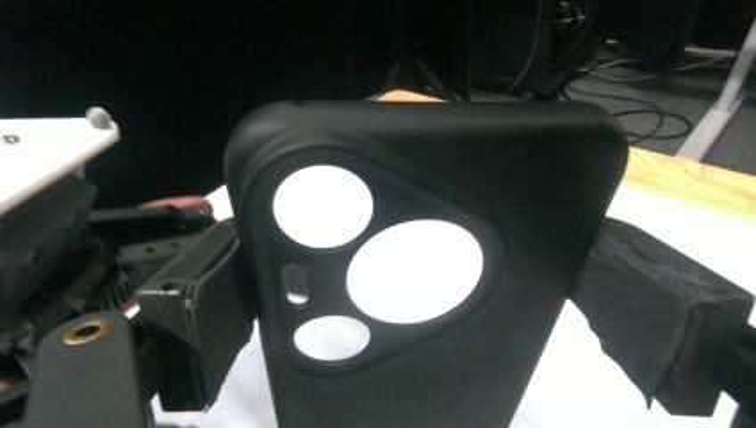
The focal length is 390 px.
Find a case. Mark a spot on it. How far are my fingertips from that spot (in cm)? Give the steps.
Where the fingertips would meet: pixel (407, 235), depth ≈ 11.2 cm
Case: pixel (428, 268), depth ≈ 7.9 cm
Forward = object depth - fingertip depth = 7.9 - 11.2 = -3.3 cm
Right of the fingertips ≈ 0.2 cm
Down from the fingertips ≈ 0.5 cm
Total distance = sqrt(forward^2 + right^2 + down^2) = sqrt((-3.3)^2 + 0.2^2 + 0.5^2) = 3.3 cm
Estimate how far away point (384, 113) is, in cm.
6.8
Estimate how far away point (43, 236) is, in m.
0.136
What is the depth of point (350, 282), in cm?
8.0
